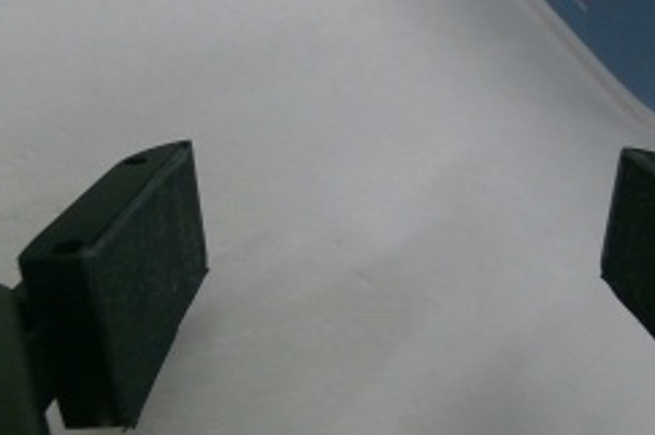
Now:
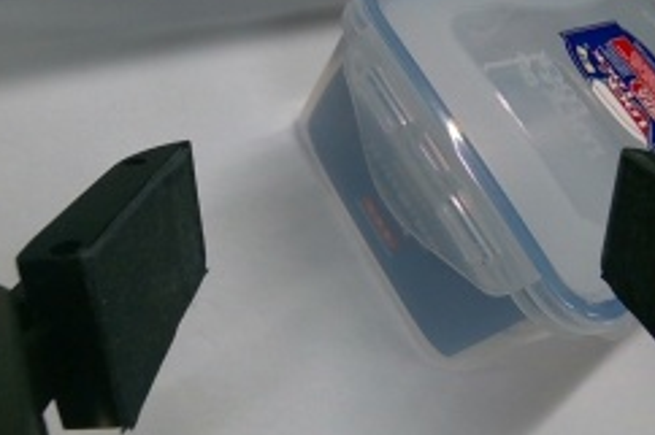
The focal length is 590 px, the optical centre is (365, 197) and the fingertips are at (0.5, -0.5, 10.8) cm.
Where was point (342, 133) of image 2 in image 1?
out of view
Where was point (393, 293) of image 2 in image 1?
[589, 57]
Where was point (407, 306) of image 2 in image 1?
[608, 66]
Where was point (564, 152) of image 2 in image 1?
out of view
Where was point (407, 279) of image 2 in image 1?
[607, 29]
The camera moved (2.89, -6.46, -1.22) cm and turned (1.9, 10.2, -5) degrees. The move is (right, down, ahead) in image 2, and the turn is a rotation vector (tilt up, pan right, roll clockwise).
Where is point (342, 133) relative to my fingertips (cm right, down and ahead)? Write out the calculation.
Match in image 1: out of view, so can't triangulate
Depth by eye ≈ 19.7 cm
Right of the camera = (x - centre x) * depth / focal length = (342 - 365) * 19.7 / 590 = -0.8 cm
Down from the camera = (y - centre y) * depth / focal length = (133 - 197) * 19.7 / 590 = -2.1 cm
From the fingertips = (right, down, depth) - fingertips = (-0.8, -2.1, 19.7) - (0.5, -0.5, 10.8) = (-1.3, -1.6, 8.9) cm
Between the fingers? no
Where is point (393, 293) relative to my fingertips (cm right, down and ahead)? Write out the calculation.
Match in image 1: (589, 57)
Lens distortion: small
With the camera's turn undone = (589, 57) rotated by (-1.9, -10.2, 5) degrees = (484, 98)
Parallax in y = 98 - 293 = -195 px
Pixels from centre = 98 - 197 = -99 px
Depth = (focal length * move down - pixels from centre * move ahead) / parallax = (590 * (-6.46) - (-99) * (-1.22)) / (-195) = (-3811.4 - 120.78) / (-195) = -3932.18 / (-195) = 20.2 cm
Right of the camera = (x - centre x) * depth / focal length = (393 - 365) * 20.2 / 590 = 1.0 cm
Down from the camera = (y - centre y) * depth / focal length = (293 - 197) * 20.2 / 590 = 3.3 cm
From the fingertips = (right, down, depth) - fingertips = (1.0, 3.3, 20.2) - (0.5, -0.5, 10.8) = (0.5, 3.8, 9.4) cm
Between the fingers? no
